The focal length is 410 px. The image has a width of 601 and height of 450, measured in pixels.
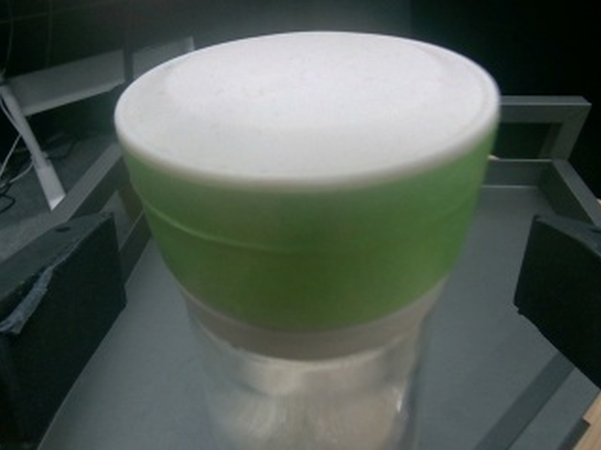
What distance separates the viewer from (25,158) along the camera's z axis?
161.2 centimetres

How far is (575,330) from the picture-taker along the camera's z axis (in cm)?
8.4

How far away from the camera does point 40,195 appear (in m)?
1.457

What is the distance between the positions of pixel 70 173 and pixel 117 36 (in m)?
0.597

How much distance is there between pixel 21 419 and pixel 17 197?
1718 millimetres

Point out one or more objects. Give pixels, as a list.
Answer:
- green jar (310, 244)
- tray rail (545, 117)

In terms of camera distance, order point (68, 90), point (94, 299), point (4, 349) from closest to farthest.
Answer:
1. point (4, 349)
2. point (94, 299)
3. point (68, 90)

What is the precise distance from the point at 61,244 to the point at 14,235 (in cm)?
154.9

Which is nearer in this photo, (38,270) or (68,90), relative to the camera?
(38,270)

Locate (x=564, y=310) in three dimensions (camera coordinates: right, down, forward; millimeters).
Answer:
(55, 18, 86)

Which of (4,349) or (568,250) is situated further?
(568,250)

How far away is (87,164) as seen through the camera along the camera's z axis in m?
1.592

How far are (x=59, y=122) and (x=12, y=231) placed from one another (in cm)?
57.9

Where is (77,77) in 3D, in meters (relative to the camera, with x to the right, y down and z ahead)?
(-0.841, -0.557, 1.502)

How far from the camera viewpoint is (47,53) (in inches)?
60.22

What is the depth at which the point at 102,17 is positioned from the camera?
1565mm

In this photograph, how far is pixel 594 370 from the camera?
3.16 inches

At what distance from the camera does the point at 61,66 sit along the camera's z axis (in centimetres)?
147.5
